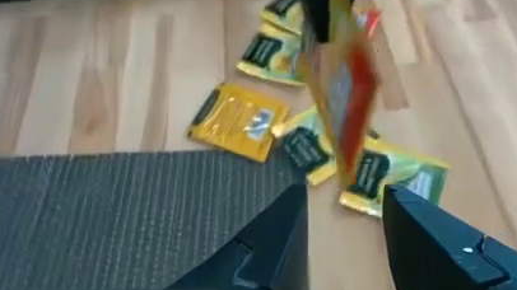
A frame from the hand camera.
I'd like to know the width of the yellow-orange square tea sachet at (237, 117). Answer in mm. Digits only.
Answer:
68
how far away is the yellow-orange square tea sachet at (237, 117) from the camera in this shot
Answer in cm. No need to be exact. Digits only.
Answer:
37
